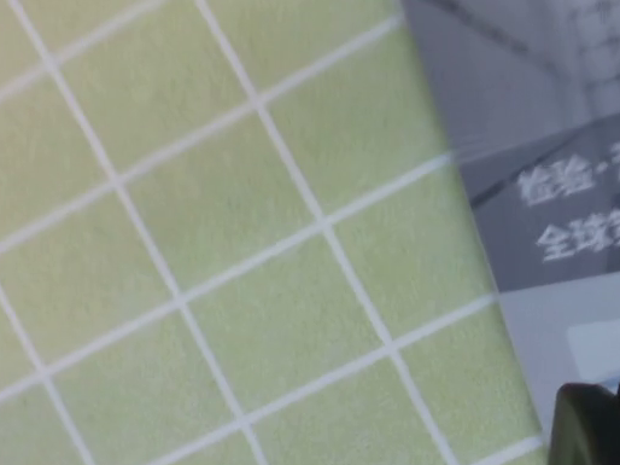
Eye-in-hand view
What is the direct line distance between the spot at <449, 434> and the spot at <308, 431> in inches?
=> approximately 1.8 inches
Estimate the true distance between the spot at <198, 373> and the spot at <520, 335>. Measure in inches.
=> approximately 4.1 inches
The spot at <597, 257> to the spot at <473, 22>, how far in inches?
=> approximately 3.3 inches
Compute the depth of the spot at <597, 257> in camera coordinates. Measure in inches.
=> approximately 8.9 inches
what is distance of the spot at <449, 434> to the camera
Measure in inches.
=> approximately 8.9 inches
Tell me how far into the scene the spot at <157, 431> sits, measured from the camera. Measure in inches.
=> approximately 9.5 inches
At what distance from the camera does the spot at <473, 22> appear in inches?
=> approximately 9.2 inches
